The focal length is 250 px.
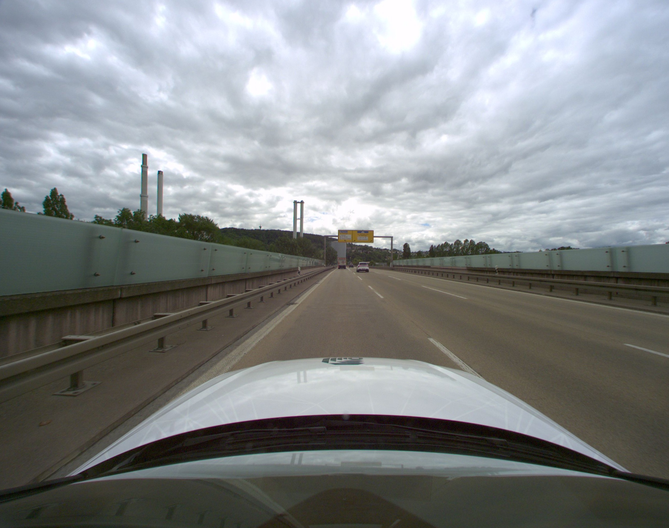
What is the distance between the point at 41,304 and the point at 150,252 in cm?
208

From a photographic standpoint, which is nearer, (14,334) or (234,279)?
(14,334)

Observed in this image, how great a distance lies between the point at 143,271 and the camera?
498 cm

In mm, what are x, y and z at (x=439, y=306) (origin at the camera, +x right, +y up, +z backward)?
(3503, -1528, -8734)

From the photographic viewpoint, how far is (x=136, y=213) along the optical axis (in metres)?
38.9

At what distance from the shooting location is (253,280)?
11.3 metres

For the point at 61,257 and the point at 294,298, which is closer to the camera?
the point at 61,257

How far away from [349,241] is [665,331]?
169 ft

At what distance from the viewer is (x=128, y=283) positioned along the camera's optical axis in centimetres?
475

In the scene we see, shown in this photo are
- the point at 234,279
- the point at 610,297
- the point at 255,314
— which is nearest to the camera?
the point at 255,314

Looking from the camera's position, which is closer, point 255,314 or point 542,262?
point 255,314

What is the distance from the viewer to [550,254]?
528 inches

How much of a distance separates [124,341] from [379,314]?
5925mm

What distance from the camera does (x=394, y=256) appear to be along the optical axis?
210ft

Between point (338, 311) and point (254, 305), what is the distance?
297cm

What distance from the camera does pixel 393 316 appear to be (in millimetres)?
7178

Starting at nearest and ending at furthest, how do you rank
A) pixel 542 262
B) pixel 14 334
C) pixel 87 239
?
pixel 14 334, pixel 87 239, pixel 542 262

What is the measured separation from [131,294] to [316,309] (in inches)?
198

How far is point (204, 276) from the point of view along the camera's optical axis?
718 centimetres

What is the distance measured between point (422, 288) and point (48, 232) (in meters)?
14.8

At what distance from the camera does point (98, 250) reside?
162 inches

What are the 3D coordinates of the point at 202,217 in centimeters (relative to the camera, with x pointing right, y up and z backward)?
(-3004, 987, -5514)

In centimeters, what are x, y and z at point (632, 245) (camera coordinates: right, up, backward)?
(1120, 65, -956)
